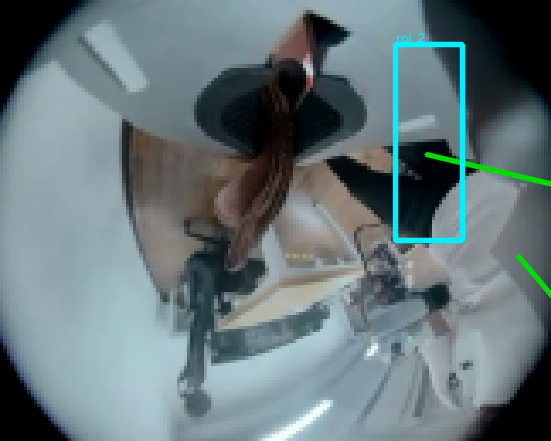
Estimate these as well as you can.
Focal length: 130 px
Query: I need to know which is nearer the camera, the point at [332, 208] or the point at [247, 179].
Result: The point at [247, 179].
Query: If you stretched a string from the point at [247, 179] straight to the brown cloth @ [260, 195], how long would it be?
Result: About 0.7 inches.
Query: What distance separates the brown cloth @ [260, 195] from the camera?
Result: About 3.6 inches.
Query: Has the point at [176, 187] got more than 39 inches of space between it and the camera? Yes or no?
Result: No.
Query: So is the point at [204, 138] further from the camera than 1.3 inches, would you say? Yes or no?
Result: Yes.
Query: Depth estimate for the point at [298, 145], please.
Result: About 3.4 inches.
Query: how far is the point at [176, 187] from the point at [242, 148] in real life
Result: About 33.7 inches.
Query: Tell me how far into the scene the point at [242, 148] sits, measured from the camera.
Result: About 3.0 inches.
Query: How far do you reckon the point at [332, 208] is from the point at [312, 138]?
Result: About 51.6 inches.
